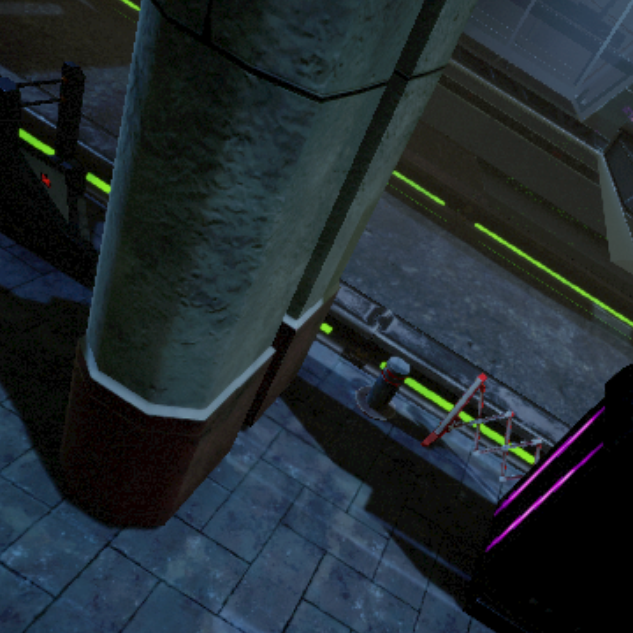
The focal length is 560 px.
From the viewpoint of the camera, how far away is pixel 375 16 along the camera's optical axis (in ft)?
6.99

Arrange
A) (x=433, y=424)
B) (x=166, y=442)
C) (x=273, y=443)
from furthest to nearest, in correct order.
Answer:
(x=433, y=424) > (x=273, y=443) > (x=166, y=442)

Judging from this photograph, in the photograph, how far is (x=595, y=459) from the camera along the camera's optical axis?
123 inches

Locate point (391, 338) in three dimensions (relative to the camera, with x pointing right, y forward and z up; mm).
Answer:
(997, 7235, -305)

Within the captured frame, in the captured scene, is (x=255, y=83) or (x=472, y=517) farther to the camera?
(x=472, y=517)

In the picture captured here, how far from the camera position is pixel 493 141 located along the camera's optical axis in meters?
11.2

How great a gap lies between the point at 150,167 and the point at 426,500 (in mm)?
3708

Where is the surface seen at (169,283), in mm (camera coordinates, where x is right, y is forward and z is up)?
(-628, 2604, 129)

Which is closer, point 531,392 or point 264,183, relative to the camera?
point 264,183

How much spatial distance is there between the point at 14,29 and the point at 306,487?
1095 centimetres

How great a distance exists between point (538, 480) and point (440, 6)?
300 centimetres

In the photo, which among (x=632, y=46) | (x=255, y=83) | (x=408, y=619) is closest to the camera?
(x=255, y=83)

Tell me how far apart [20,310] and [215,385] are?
265 centimetres

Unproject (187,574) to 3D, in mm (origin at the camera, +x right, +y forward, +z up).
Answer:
(-829, 3657, -1693)

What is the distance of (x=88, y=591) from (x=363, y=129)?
3045 mm

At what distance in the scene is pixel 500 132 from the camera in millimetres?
11008

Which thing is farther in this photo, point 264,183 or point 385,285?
point 385,285

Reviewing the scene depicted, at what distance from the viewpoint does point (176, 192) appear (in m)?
2.38

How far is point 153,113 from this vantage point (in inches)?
89.2

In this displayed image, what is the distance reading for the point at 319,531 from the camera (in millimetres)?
4228

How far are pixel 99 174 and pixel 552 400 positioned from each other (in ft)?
25.1

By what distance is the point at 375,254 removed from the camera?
10.4m

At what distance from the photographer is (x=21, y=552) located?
345 centimetres
